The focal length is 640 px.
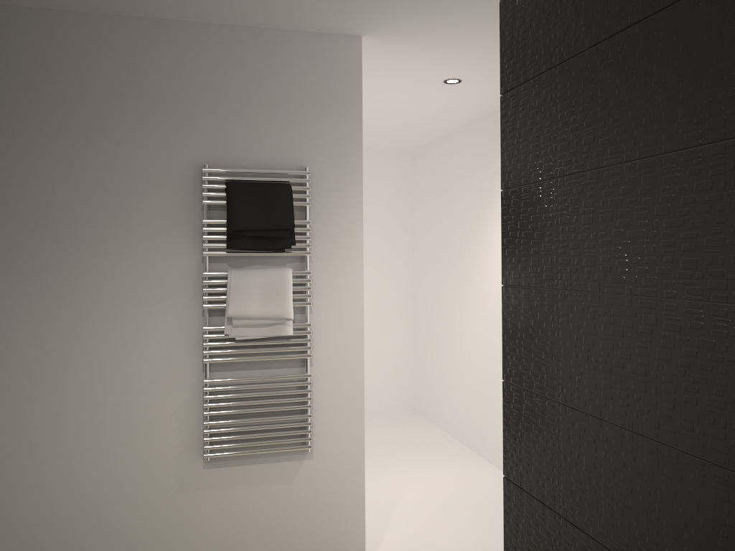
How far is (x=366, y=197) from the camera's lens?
20.0 feet

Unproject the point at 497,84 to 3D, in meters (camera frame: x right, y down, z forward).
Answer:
(0.78, -1.03, 3.83)

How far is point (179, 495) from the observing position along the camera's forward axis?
275cm

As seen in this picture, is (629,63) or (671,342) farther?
(629,63)

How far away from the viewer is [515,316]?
5.89ft

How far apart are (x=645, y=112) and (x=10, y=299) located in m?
2.44

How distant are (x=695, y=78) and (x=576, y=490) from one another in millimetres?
957

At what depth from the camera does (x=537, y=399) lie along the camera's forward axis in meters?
1.68

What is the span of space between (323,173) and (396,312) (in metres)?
3.40

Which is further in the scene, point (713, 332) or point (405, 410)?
point (405, 410)

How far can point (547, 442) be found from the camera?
64.5 inches

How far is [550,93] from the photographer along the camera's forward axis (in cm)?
161

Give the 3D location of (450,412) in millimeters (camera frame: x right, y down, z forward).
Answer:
(693, 1324, 5321)

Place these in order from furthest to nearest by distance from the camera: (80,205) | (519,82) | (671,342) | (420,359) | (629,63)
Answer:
(420,359) > (80,205) > (519,82) > (629,63) > (671,342)

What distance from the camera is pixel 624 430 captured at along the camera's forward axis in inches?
52.8

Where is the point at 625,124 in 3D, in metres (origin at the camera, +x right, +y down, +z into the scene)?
(0.54, -0.27, 1.33)

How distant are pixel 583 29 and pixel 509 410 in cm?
104

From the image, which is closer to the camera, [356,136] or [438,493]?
[356,136]

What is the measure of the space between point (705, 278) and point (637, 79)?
1.43ft

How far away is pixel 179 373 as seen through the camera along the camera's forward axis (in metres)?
2.75

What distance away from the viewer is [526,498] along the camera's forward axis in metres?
1.74

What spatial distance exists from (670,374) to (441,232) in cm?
430

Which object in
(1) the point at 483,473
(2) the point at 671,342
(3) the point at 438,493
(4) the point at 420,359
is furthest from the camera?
(4) the point at 420,359
